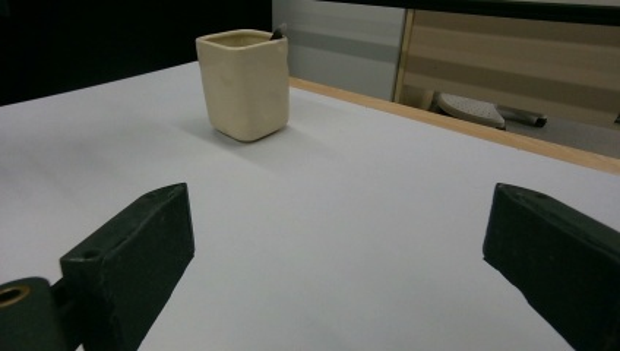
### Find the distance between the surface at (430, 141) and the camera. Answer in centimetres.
38.1

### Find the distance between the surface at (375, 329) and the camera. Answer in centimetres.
18.3

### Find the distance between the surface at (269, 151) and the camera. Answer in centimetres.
35.7

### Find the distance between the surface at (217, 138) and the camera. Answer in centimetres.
38.2

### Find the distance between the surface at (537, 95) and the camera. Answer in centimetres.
122.5

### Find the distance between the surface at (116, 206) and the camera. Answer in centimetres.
27.2

